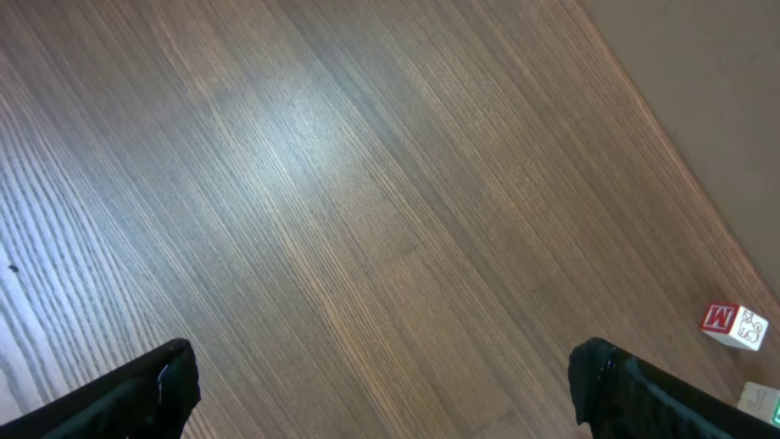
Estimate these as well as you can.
Prompt: How far apart sideways are the gripper tips and the cube @ [733, 323], and in what direction?
Response: 30.6 centimeters to the right

Prompt: fingertips to the cube @ [733, 323], forward component along the gripper's axis only?
Response: 20.3 centimeters

